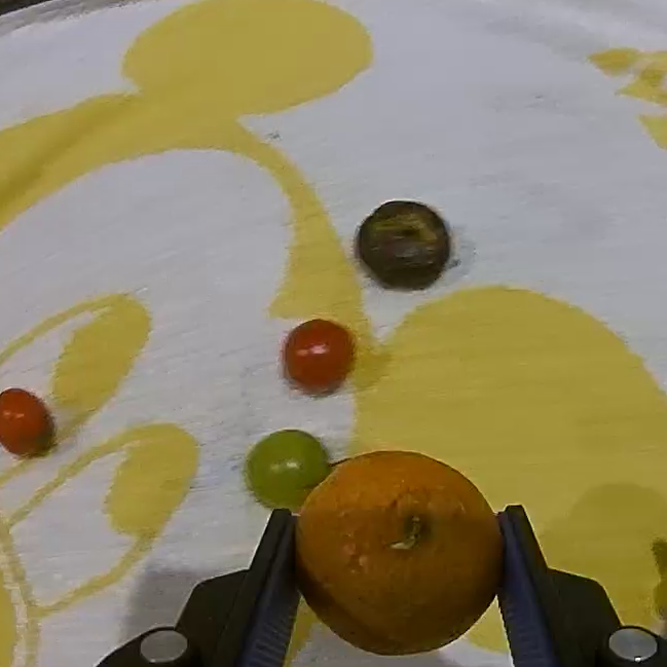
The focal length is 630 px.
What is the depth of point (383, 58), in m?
0.335
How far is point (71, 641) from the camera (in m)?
0.195
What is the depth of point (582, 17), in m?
0.349
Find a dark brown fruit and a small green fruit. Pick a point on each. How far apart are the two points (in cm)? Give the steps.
Dark brown fruit: pixel (402, 242), depth: about 25.4 cm
Small green fruit: pixel (284, 468), depth: about 20.8 cm
Difference in the image plane: about 9.4 cm
Depth difference = 25.4 - 20.8 = 4.6 cm
Straight-line distance = sqrt(difference in the image plane^2 + depth difference^2) = sqrt(9.4^2 + 4.6^2) = 10.5 cm
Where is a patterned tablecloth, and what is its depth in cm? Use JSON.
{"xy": [507, 114], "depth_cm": 31.4}
